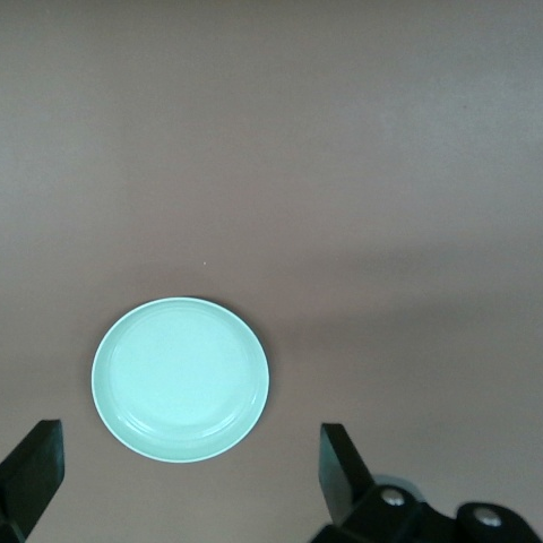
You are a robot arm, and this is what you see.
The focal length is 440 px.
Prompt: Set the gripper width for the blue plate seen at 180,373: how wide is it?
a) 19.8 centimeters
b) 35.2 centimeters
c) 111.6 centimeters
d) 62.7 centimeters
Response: a

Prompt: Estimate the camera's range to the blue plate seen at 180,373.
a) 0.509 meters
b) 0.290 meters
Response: a

